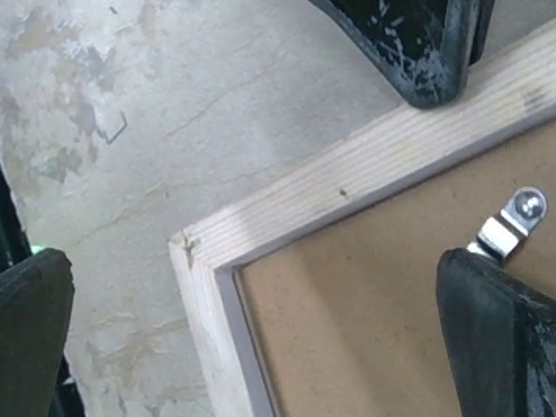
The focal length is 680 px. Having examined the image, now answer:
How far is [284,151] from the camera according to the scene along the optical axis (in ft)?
0.654

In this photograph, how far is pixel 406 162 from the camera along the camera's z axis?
0.498ft

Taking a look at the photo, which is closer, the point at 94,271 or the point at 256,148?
the point at 256,148

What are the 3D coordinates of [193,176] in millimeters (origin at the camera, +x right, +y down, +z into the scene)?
(-28, -11, 223)

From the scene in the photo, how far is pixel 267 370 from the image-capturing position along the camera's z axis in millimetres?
189

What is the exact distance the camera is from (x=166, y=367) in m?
0.232

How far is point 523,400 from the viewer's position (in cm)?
10.4

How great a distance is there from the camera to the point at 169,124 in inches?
9.08

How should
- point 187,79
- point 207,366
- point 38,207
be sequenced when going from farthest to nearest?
1. point 38,207
2. point 187,79
3. point 207,366

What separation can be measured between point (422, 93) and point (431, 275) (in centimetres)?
4.3

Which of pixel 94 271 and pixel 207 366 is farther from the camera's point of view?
pixel 94 271

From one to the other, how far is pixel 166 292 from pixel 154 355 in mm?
23

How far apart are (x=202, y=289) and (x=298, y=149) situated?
0.048 meters

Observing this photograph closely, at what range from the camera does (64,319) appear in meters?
0.145

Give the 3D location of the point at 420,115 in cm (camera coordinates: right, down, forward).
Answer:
(3.1, -2.0, 15.0)

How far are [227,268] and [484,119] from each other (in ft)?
0.278

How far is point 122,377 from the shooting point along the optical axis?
0.247 meters

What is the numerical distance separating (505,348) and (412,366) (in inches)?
2.07

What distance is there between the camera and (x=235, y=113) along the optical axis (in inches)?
8.33

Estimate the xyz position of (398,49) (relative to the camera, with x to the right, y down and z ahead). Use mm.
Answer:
(24, -32, 136)

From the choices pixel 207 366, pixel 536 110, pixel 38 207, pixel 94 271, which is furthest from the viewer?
pixel 38 207

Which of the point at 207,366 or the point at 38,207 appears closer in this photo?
the point at 207,366

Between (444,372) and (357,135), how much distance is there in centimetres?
5.8
